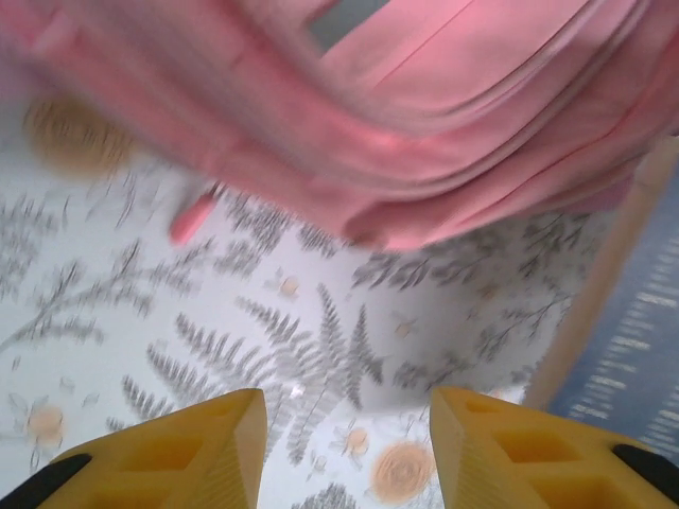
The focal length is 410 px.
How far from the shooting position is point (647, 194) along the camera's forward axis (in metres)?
0.123

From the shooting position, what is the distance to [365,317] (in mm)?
233

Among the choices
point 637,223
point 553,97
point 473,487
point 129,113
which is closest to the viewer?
point 473,487

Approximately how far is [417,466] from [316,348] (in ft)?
0.349

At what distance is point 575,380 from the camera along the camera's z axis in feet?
0.468

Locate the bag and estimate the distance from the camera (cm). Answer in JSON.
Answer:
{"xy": [424, 106], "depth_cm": 14.7}

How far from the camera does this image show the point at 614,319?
0.133 meters

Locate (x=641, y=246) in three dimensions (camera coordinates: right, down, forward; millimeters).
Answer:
(90, -3, 124)

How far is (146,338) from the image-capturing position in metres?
0.195

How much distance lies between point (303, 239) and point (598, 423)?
5.86 inches

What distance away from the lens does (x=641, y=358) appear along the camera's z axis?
0.445 ft

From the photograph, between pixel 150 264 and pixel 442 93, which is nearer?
pixel 442 93

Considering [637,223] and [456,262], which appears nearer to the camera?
[637,223]

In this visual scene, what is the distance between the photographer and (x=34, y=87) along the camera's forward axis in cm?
16.6

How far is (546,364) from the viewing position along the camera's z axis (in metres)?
0.152

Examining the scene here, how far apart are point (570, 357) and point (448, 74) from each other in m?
0.109

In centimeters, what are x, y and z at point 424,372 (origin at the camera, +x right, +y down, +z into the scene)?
(5.0, 7.2, 25.1)

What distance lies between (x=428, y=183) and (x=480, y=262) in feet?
0.361
